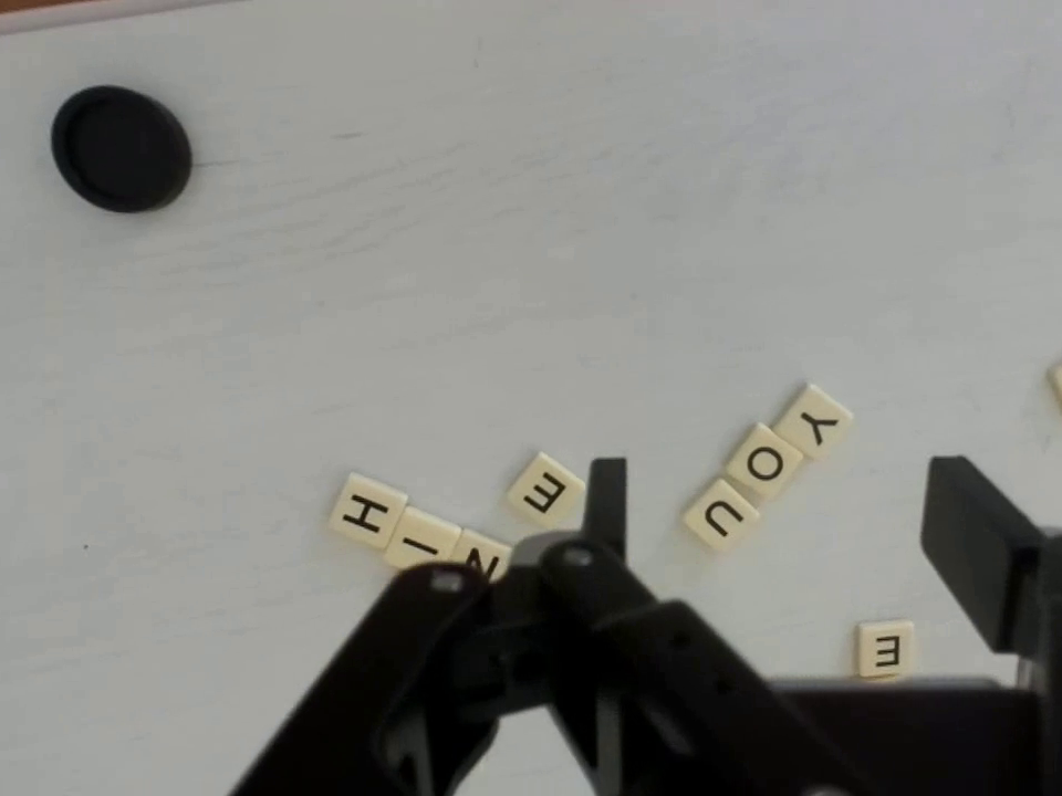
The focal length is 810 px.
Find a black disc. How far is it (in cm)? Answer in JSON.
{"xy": [122, 149], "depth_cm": 21.2}
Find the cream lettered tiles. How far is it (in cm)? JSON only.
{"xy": [764, 462], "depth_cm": 25.2}
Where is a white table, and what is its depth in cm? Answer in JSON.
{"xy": [631, 276], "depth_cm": 23.6}
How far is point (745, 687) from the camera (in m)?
0.087
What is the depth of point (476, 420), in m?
0.242
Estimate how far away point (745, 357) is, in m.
0.246
